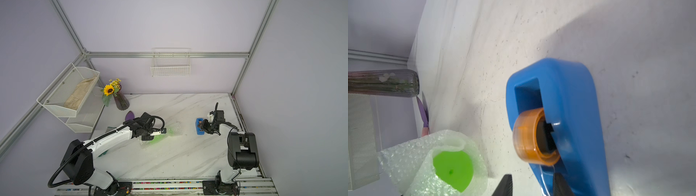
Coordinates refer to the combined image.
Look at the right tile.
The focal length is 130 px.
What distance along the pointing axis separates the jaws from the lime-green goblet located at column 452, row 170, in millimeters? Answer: Around 75 mm to go.
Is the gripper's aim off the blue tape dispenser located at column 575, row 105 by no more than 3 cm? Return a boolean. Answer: False
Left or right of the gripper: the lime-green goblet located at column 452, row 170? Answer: Left, no doubt.
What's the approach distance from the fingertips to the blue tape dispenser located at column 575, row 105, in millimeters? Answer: 9 mm from the fingertips.
